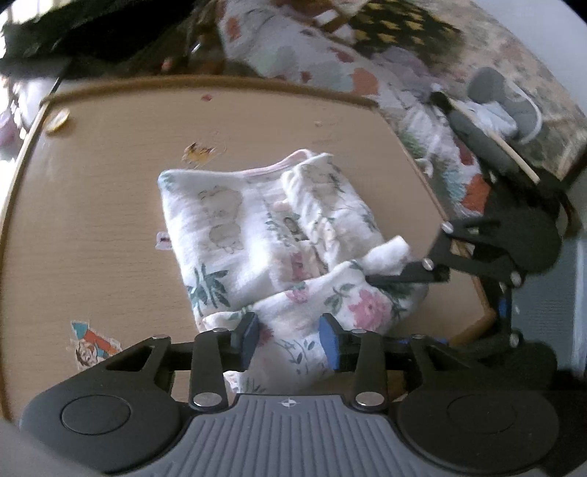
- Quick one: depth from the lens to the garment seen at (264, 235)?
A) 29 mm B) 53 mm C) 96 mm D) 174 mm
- D
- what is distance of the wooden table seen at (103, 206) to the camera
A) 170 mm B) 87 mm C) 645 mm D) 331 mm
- A
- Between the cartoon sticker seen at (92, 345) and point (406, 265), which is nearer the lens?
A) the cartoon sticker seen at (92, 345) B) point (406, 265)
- A
